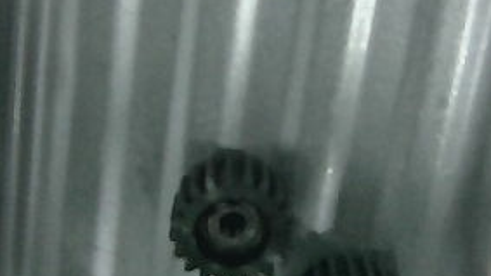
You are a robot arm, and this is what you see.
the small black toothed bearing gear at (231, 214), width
That'd be about 20 mm.

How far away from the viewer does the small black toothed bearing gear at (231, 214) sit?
Approximately 139 mm.

